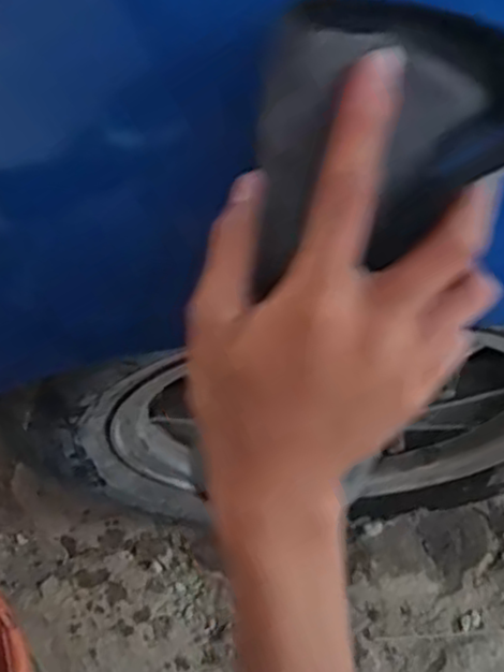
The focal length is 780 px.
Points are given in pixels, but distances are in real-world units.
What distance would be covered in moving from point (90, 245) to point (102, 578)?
59.6cm

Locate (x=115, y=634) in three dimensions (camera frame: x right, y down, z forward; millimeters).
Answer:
(-163, 355, 892)

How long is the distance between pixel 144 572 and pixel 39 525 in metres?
0.145

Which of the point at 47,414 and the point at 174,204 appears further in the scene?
the point at 47,414

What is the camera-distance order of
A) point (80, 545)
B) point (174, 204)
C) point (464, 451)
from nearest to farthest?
point (174, 204)
point (464, 451)
point (80, 545)

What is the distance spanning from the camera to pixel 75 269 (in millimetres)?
450

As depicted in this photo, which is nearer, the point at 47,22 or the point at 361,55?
the point at 361,55

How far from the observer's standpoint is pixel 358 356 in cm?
30.1

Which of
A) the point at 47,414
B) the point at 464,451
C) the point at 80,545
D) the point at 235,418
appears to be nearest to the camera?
the point at 235,418

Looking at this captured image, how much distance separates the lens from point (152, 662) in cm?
88.2

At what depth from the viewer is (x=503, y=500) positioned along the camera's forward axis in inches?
39.03

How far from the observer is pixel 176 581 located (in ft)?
3.041

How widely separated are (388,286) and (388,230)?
0.068 ft

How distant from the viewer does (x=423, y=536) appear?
0.956 m

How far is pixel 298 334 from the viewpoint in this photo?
0.299 meters

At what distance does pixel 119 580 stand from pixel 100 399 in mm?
411

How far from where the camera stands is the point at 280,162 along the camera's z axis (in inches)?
11.74

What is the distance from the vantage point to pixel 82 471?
72.9 centimetres

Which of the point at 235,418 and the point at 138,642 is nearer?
the point at 235,418

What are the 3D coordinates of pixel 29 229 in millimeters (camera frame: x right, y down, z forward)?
(-127, -60, 451)

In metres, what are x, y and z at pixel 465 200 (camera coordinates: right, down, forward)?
(0.078, -0.049, 0.287)

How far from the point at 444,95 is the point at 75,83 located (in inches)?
9.33

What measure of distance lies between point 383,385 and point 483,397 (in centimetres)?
45.0
